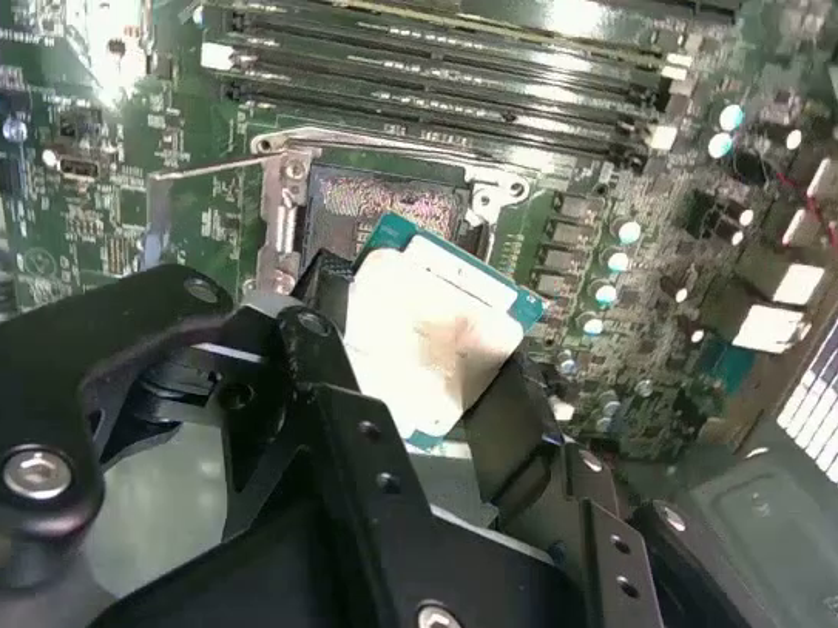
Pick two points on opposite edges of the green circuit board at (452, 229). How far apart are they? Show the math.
Physical size ≈ 29.7 cm
Opposite edges: (8, 229), (773, 229)
Size in pixels = 773 - 8 = 765 px
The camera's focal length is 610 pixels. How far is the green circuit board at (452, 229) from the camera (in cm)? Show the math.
Distance from the camera = focal length · physical size / size in pixels = 610 · 29.7 / 765 = 23.7 cm
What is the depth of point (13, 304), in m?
0.263
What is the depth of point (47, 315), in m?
0.084
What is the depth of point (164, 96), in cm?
21.3
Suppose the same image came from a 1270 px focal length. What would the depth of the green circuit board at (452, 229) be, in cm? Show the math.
Distance from the camera = focal length · physical size / size in pixels = 1270 · 29.7 / 765 = 49.3 cm
